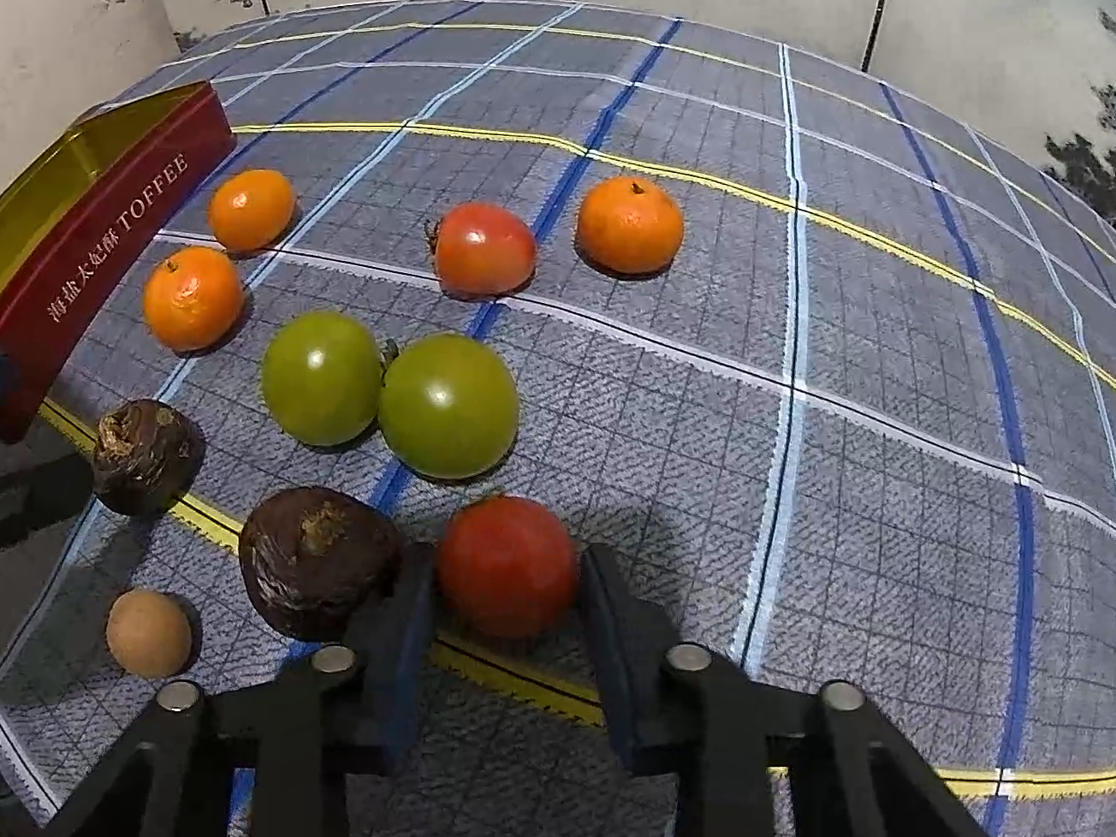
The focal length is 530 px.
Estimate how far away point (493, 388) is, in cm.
12.5
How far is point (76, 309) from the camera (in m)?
0.184
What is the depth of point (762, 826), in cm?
4.2
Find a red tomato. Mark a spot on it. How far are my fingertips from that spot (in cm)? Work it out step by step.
Where the fingertips would meet: pixel (513, 568), depth ≈ 12.9 cm
Red tomato: pixel (505, 554), depth ≈ 10.3 cm
Forward = object depth - fingertip depth = 10.3 - 12.9 = -2.6 cm
Right of the fingertips ≈ -0.2 cm
Down from the fingertips ≈ -1.0 cm
Straight-line distance = √(forward² + right² + down²) = √((-2.6)² + (-0.2)² + (-1.0)²) = 2.8 cm
